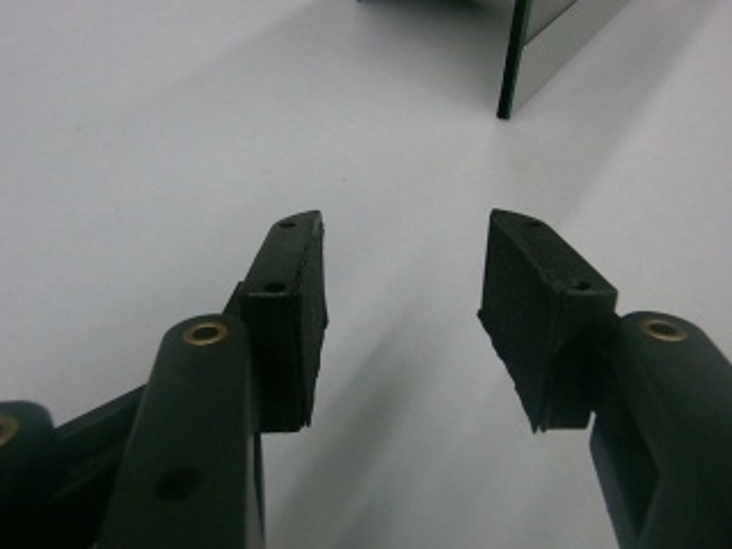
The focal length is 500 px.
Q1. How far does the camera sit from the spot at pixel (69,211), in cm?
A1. 15.0 cm

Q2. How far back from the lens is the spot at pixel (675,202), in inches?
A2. 7.3 in

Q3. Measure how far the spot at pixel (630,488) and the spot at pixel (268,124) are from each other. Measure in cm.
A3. 15.6 cm

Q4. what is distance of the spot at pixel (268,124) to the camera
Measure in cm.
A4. 17.9 cm

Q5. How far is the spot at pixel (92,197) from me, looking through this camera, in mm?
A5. 154 mm

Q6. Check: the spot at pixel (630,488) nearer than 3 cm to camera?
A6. no

